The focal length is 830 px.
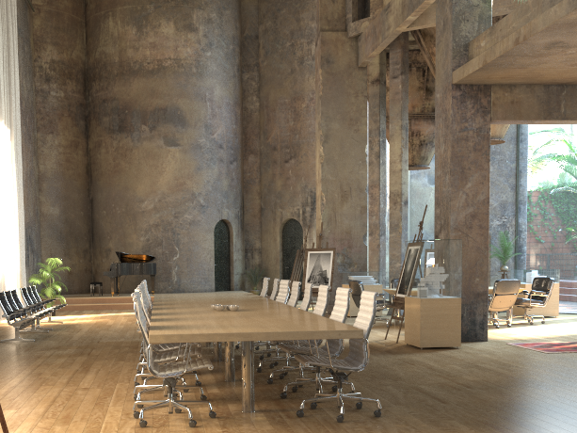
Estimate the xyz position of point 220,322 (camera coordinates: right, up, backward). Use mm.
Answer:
(-584, -910, -7086)

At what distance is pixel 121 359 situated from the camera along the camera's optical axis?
1084cm

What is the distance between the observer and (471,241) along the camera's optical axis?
42.1 ft

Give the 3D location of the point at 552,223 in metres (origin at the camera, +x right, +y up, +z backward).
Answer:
(11.18, -0.38, -36.45)

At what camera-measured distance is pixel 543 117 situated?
43.0 ft

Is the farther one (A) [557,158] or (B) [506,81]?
(A) [557,158]

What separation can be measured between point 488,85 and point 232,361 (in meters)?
6.55

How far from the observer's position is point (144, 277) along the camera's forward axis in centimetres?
2534

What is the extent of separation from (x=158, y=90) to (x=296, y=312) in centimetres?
1843

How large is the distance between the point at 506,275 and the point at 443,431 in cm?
1348

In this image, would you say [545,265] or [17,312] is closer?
[17,312]

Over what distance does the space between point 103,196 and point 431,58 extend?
12312 mm

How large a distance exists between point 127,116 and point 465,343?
16.0 m

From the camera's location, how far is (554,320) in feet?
55.5

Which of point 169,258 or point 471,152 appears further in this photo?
point 169,258

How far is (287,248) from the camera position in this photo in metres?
27.0

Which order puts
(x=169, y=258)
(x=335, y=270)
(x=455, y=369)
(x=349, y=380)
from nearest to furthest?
(x=349, y=380), (x=455, y=369), (x=335, y=270), (x=169, y=258)

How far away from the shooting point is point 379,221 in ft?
68.2

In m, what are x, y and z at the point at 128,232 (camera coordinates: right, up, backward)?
(-4.95, -0.50, -25.54)

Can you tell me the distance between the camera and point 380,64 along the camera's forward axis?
2100cm

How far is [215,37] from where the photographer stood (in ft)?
86.9

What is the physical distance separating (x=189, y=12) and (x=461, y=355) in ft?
58.4

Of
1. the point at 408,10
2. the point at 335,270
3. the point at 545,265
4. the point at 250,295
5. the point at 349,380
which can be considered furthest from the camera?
the point at 545,265
